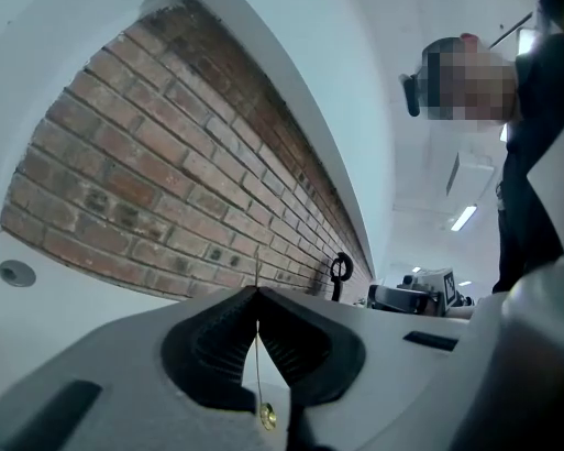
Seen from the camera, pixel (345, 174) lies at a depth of 71.1 cm.
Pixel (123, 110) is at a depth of 18.4 cm.
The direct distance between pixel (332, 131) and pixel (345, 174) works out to 24.3 cm.
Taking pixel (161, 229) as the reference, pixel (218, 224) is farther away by 11.9 cm.
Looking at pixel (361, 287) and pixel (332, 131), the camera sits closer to pixel (332, 131).
